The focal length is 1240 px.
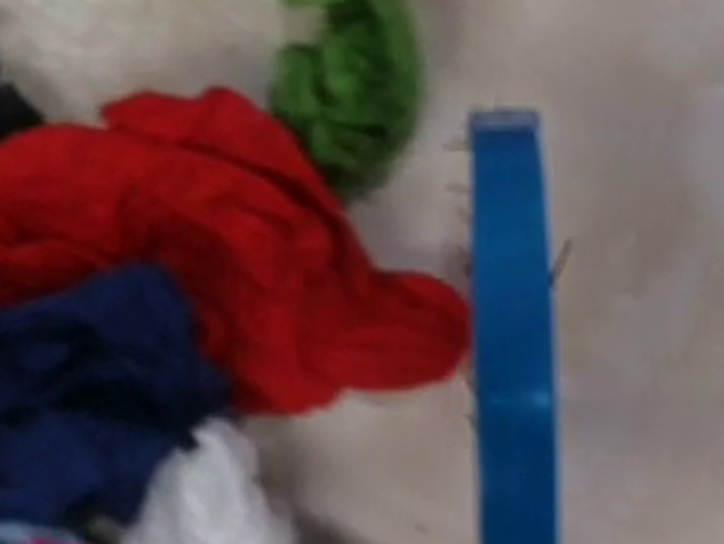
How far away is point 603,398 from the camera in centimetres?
21.7

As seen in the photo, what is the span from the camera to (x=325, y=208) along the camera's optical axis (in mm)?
190

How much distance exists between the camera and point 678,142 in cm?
21.7

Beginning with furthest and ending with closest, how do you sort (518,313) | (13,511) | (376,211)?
(376,211) → (13,511) → (518,313)

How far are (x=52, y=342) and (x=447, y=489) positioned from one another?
72 millimetres

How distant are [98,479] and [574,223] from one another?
0.091m

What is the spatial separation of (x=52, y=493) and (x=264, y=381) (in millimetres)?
38

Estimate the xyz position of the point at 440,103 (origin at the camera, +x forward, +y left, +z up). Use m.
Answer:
(0.211, -0.013, 0.029)

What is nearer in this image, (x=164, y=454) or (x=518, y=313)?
(x=518, y=313)

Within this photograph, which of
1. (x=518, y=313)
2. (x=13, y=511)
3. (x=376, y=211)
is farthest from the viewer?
(x=376, y=211)

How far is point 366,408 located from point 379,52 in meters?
0.061

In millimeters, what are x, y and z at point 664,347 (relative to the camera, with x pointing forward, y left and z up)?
(217, -54, -14)

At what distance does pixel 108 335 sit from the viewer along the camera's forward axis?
186 millimetres

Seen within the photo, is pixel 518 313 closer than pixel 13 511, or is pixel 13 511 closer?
pixel 518 313

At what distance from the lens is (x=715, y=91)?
0.218m

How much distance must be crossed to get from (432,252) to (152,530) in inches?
2.59

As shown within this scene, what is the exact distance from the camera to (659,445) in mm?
218

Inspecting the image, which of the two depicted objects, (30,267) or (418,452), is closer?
(30,267)

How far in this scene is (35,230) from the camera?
0.187m

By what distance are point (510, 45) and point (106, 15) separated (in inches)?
2.71

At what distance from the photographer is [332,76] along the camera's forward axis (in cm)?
18.6

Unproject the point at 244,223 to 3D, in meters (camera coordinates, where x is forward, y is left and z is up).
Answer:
(0.186, 0.017, 0.007)

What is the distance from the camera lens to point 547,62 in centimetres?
21.4
